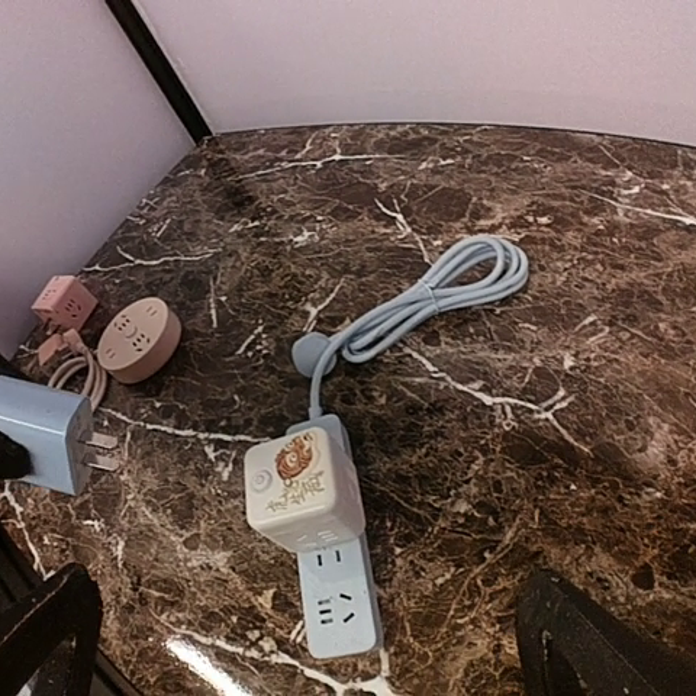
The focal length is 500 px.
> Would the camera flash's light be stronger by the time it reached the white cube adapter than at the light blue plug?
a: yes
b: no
b: no
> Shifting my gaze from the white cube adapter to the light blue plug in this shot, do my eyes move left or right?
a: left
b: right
a: left
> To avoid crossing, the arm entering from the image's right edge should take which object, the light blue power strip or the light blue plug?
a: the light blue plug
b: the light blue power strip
b: the light blue power strip
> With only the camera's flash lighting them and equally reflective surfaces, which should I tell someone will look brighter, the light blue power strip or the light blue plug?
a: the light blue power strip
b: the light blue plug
b: the light blue plug
